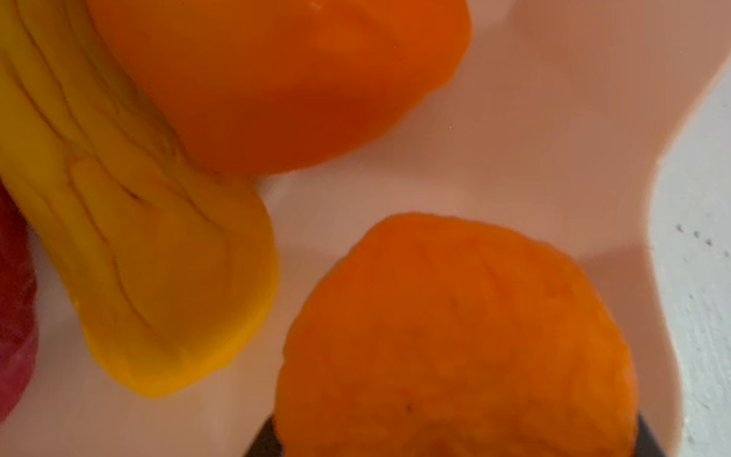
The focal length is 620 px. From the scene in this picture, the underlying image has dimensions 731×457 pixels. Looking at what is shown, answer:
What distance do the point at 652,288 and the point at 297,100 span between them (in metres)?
0.085

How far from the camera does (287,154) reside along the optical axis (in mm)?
123

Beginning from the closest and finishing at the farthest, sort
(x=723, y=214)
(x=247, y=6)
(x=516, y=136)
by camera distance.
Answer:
1. (x=247, y=6)
2. (x=516, y=136)
3. (x=723, y=214)

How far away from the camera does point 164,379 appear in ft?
0.466

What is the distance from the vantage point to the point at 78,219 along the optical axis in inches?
5.08

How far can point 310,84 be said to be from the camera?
0.359 ft

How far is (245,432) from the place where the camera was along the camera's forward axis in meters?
0.170

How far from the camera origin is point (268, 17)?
0.101 meters

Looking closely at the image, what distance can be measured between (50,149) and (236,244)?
40mm

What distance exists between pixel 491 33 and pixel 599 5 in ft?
0.097

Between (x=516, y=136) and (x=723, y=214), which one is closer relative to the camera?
(x=516, y=136)

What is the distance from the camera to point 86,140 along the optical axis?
0.418 feet

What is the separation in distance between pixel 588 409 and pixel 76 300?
0.107 m

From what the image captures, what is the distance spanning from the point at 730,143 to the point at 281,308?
14.7 cm

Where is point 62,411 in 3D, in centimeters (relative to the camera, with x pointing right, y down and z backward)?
(-7.1, 3.8, -16.6)

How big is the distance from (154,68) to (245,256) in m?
0.044

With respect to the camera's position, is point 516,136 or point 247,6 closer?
point 247,6

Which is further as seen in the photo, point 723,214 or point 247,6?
point 723,214

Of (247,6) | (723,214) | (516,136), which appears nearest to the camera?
(247,6)

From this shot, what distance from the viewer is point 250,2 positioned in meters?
0.100

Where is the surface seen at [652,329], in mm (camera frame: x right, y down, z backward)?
(62, 19, -132)

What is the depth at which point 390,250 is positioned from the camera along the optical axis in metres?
0.086

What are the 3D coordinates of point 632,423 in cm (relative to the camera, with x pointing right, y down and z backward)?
(3.2, 2.1, -7.5)
